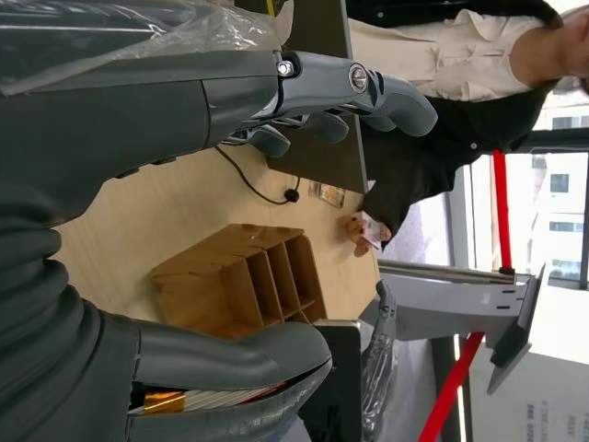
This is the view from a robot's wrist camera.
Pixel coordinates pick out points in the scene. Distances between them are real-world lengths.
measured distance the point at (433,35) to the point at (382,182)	291 mm
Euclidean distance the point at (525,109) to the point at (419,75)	209 mm
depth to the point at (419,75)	742 mm
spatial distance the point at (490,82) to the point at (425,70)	120 mm
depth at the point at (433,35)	719 mm
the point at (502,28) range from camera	665 mm
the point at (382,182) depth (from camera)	792 mm
